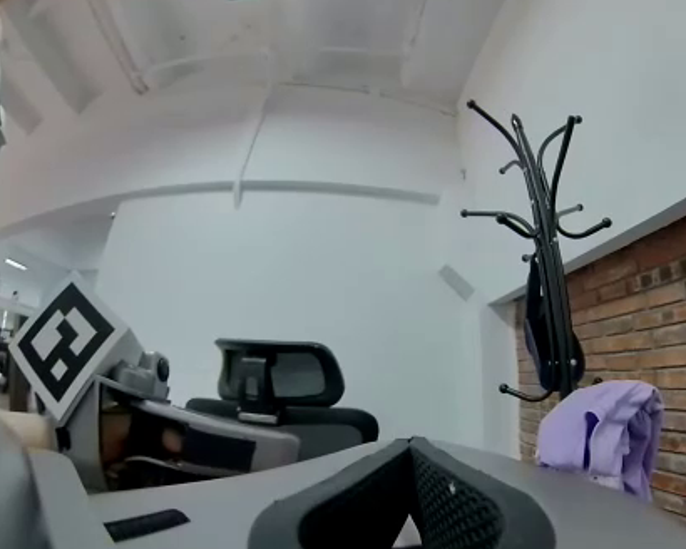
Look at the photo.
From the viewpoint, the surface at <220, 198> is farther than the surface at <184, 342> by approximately 0.30 metres.
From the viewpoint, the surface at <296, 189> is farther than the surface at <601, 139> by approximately 1.12 metres.
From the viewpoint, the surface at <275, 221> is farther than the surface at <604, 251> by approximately 1.01 metres.
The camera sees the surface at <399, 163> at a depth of 1.58 metres.
